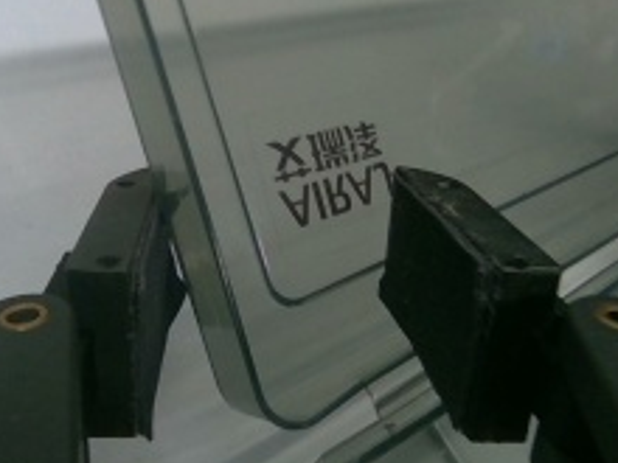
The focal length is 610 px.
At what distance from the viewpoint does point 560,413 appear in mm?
74

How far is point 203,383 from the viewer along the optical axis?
0.396ft

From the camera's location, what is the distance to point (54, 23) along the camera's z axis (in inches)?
6.13

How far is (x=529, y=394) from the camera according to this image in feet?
0.27

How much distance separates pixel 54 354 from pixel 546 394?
57mm

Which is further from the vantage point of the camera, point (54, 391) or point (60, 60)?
point (60, 60)

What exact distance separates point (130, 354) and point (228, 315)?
0.082ft

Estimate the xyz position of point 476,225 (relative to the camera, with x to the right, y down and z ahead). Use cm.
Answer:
(2.2, -0.1, 8.5)

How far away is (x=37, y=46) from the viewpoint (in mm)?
150

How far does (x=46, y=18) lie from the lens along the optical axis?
15.6cm

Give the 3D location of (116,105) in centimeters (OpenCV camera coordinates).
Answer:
(-4.9, -3.2, 15.0)

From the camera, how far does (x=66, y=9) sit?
0.527 ft

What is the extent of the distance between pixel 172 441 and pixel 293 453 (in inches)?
0.95

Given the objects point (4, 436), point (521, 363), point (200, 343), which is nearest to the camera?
point (4, 436)

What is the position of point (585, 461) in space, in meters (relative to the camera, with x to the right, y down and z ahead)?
(0.028, 0.024, 0.069)

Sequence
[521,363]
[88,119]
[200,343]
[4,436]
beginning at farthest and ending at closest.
[88,119], [200,343], [521,363], [4,436]

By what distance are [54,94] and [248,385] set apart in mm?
92

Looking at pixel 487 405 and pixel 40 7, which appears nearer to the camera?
pixel 487 405

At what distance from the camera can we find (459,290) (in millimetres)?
82

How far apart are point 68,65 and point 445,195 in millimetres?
106

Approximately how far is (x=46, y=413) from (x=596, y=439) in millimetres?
53

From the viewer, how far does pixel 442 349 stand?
86mm

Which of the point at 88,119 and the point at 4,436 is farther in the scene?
the point at 88,119
